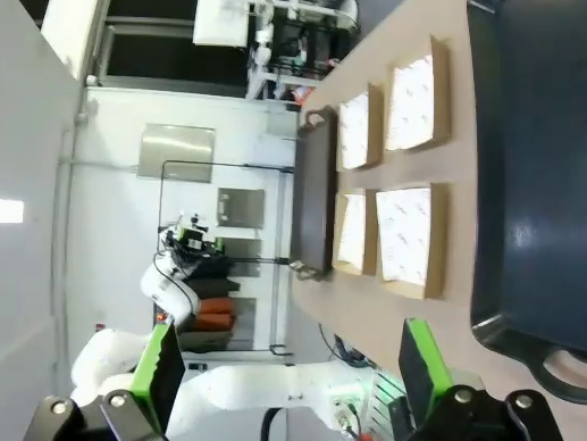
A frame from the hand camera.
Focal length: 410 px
### What is the distance between the camera and the surface at 131,213 (feet)?
13.1

### Please tell me whether the surface at 284,259 or the surface at 308,136 is farther from the camera.
surface at 284,259

### How far away from the viewer does the surface at 571,269 sit (feet)?
1.0

### Figure out whether the surface at 167,211 or the surface at 382,425 is nearer the camera.
surface at 382,425

### depth of the surface at 109,322
Report lengths in feet.
12.7

### what's the real distance the surface at 109,322 to the surface at 571,269
Report lengths in feet.
14.0

### how far is the surface at 284,259 from the surface at 131,213 in real life
Report lengths in feet.
5.5

